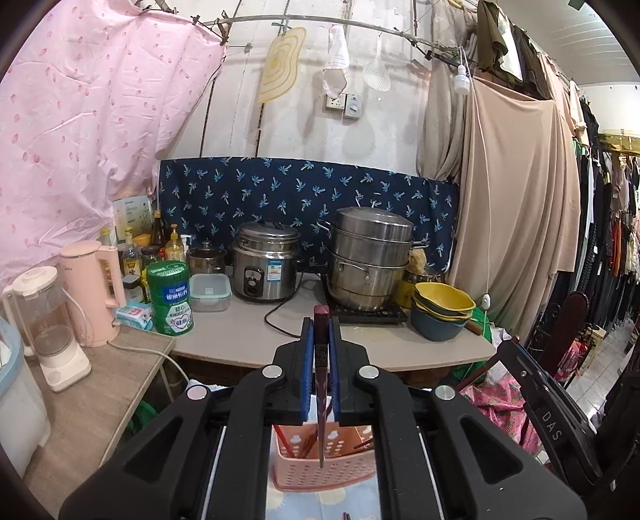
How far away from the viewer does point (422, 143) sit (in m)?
1.107

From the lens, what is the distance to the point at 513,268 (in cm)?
101.4

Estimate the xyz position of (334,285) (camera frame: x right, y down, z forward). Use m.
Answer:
(0.048, 0.091, 0.845)

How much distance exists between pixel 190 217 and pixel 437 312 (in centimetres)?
111.2

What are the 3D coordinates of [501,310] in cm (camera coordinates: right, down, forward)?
(104.4, 29.4, 112.3)

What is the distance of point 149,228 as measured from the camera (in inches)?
36.35

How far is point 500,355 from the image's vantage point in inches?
5.92

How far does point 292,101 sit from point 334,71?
0.312 m

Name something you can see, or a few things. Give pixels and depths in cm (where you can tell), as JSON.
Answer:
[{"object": "pale pink electric kettle", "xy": [93, 291]}, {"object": "steel rice cooker", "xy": [265, 265], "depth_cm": 80.9}, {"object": "green round tin", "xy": [170, 298], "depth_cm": 55.1}, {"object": "stacked stainless-steel steamer pot", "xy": [369, 260], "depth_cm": 75.0}, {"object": "pink perforated plastic utensil basket", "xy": [329, 460], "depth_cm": 23.5}, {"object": "grey countertop", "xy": [248, 340], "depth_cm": 64.7}]

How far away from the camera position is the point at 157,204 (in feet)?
3.260

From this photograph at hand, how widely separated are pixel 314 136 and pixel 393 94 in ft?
1.626

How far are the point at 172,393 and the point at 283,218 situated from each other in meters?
0.832

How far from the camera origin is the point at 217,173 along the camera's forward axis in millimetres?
975

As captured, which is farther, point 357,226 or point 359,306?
point 359,306

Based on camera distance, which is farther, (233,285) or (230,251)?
(230,251)

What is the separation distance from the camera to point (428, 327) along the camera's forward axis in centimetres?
75.2

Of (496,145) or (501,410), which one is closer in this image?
(501,410)

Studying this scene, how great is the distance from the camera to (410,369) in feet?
2.050
